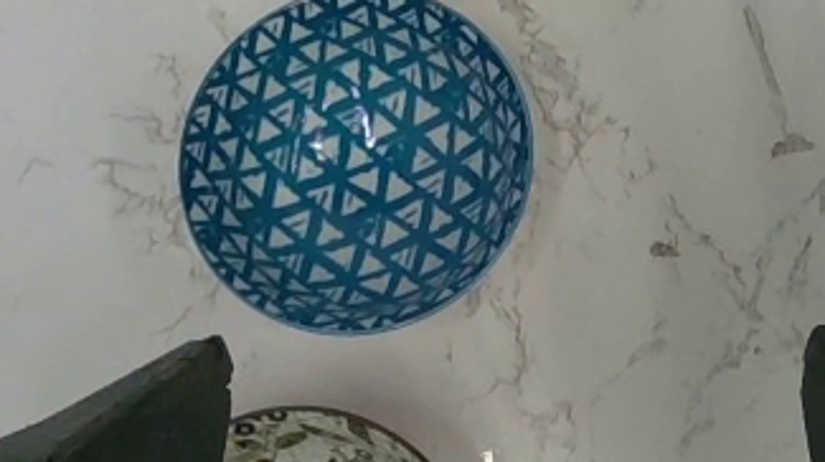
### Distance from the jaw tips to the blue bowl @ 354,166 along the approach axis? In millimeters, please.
Approximately 177 millimeters.

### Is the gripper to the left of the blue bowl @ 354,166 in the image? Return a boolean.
false

